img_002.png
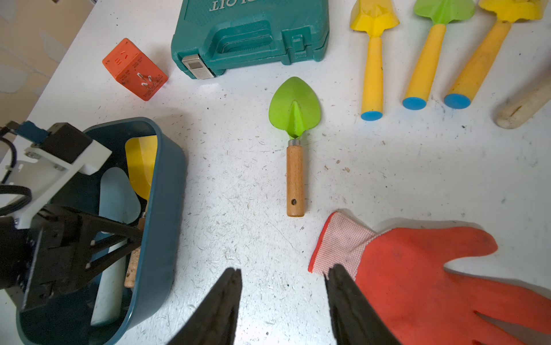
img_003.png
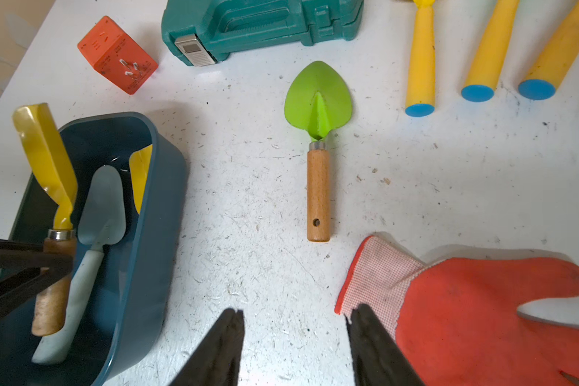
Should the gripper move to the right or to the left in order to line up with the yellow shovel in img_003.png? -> left
